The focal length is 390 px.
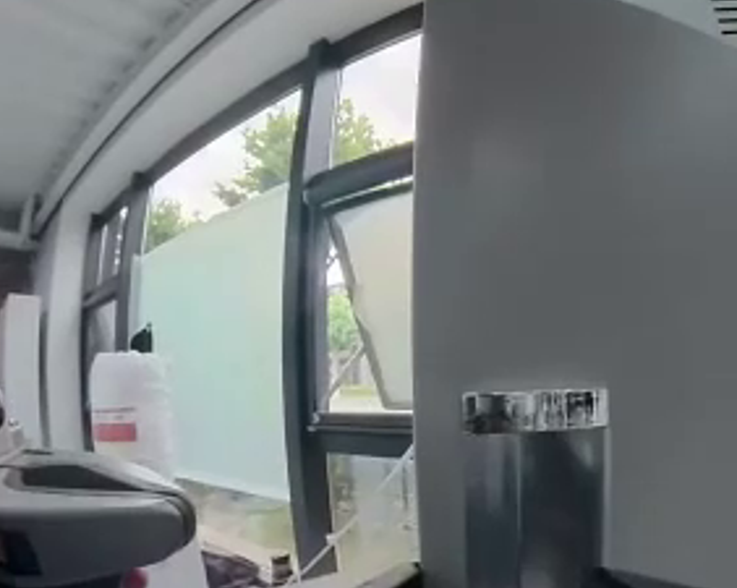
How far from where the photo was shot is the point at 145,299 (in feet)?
8.21

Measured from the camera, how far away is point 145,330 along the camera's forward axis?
237.0cm

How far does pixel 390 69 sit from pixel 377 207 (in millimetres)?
601

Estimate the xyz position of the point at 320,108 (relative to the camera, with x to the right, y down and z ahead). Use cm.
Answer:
(-21.0, -72.2, 158.5)

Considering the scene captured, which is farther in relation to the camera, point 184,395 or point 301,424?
point 184,395

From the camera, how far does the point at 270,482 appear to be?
5.104ft

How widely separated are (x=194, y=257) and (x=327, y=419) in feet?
4.15

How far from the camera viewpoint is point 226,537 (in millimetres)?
1795

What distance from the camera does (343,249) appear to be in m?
1.53

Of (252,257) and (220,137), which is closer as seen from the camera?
(252,257)

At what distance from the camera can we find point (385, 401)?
4.521 ft

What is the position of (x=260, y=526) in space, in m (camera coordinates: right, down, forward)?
(-0.535, 0.989, 1.615)

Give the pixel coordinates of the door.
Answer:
(733, 312)

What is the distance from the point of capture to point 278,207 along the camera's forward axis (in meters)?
1.71

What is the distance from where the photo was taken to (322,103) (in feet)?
5.23

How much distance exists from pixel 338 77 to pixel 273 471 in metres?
1.62

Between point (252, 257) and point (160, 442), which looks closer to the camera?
point (160, 442)

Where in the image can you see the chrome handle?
[529,508]

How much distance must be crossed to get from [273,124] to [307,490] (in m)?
1.59
